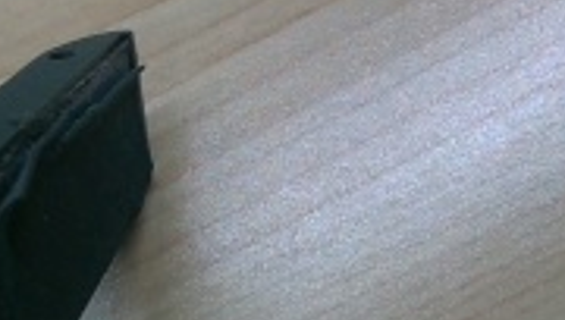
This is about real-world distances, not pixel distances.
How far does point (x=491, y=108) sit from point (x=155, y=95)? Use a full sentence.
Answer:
In the real scene, point (x=155, y=95) and point (x=491, y=108) are separated by 2.1 inches, point to point.
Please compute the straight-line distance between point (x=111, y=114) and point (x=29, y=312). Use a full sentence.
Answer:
The 3D distance between point (x=111, y=114) and point (x=29, y=312) comes to 1.0 inches.
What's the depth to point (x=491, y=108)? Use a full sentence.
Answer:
The camera sees point (x=491, y=108) at a depth of 4.1 inches.
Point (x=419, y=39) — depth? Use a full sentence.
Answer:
By my estimate, point (x=419, y=39) is 4.3 inches from the camera.
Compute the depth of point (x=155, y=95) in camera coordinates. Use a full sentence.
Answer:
From the viewpoint of this photo, point (x=155, y=95) is 4.4 inches away.
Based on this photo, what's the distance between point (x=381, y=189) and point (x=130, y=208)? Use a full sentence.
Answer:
A string stretched from point (x=381, y=189) to point (x=130, y=208) would measure 1.4 inches.
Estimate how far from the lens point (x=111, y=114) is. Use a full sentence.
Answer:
Point (x=111, y=114) is at a depth of 3.4 inches.
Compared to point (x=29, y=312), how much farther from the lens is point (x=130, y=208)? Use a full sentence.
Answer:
From the camera, point (x=130, y=208) is more distant than point (x=29, y=312) by 1.0 inches.
